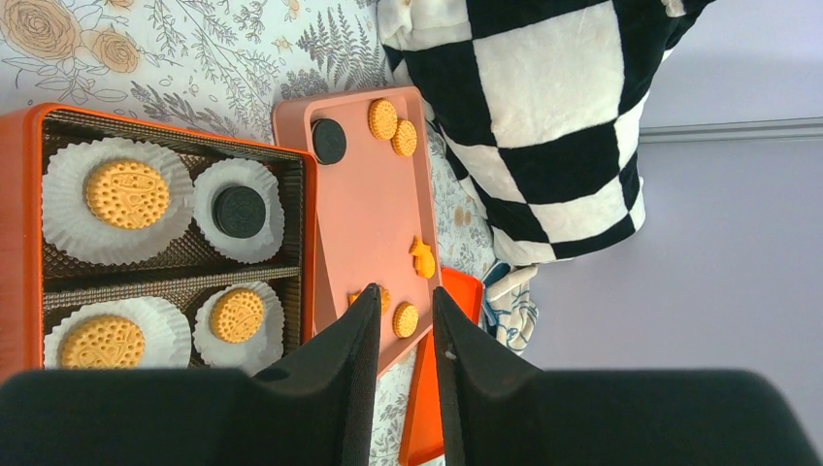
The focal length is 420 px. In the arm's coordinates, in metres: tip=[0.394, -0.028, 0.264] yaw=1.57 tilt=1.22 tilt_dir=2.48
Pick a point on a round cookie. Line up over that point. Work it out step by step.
Round cookie: pixel (127, 189)
Where the gripper would land: (104, 257)
Error right in the image ≈ 0.016 m
Error up in the image ≈ 0.045 m
Image right, in the arm's axes = (cos(yaw), sin(yaw)) = (cos(1.57), sin(1.57)) = (0.001, 1.000)
Image up, in the arm's axes = (-sin(yaw), cos(yaw)) = (-1.000, 0.001)
Move = error right × image right + error up × image up = 0.016 × (0.001, 1.000) + 0.045 × (-1.000, 0.001) = (-0.045, 0.016) m
Goal = tip + move = (0.394, -0.028) + (-0.045, 0.016) = (0.349, -0.012) m
Distance to move = √((-0.045)² + 0.016²) = 0.048 m
Lined up before moving (within 0.02 m)? 0.048 ≥ 0.02, so no
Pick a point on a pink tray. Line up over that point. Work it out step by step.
Pink tray: pixel (376, 211)
Where the gripper would land: (104, 257)
Error right in the image ≈ 0.299 m
Error up in the image ≈ 0.035 m
Image right, in the arm's axes = (cos(yaw), sin(yaw)) = (cos(1.57), sin(1.57)) = (0.001, 1.000)
Image up, in the arm's axes = (-sin(yaw), cos(yaw)) = (-1.000, 0.001)
Move = error right × image right + error up × image up = 0.299 × (0.001, 1.000) + 0.035 × (-1.000, 0.001) = (-0.035, 0.299) m
Goal = tip + move = (0.394, -0.028) + (-0.035, 0.299) = (0.359, 0.271) m
Distance to move = √((-0.035)² + 0.299²) = 0.301 m
Lined up before moving (within 0.02 m)? 0.301 ≥ 0.02, so no
